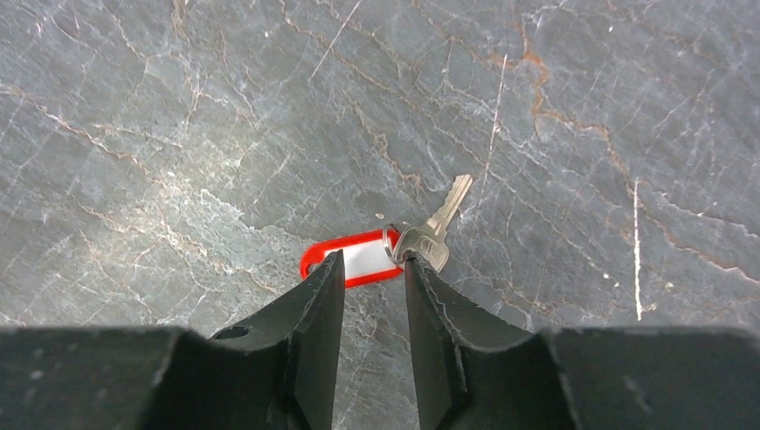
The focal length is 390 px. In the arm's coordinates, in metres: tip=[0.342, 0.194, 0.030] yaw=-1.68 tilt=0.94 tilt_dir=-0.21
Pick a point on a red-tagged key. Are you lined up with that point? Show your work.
Red-tagged key: at (370, 268)
Going straight down, the gripper lands at: (368, 256)
Gap right in the image ~ 0.002 m
Gap up in the image ~ -0.005 m
Image right, in the arm's axes = (cos(yaw), sin(yaw)) = (cos(-1.68), sin(-1.68)) = (-0.109, -0.994)
Image up, in the arm's axes = (-sin(yaw), cos(yaw)) = (0.994, -0.109)
Move = gap right * image right + gap up * image up = 0.002 * (-0.109, -0.994) + (-0.005) * (0.994, -0.109) = (-0.005, -0.001) m
Target = tip + move = (0.342, 0.194) + (-0.005, -0.001) = (0.337, 0.193) m
Length of the move = sqrt((-0.005)**2 + (-0.001)**2) = 0.005 m
Lined up (within 0.02 m)? 0.005 < 0.02, so yes
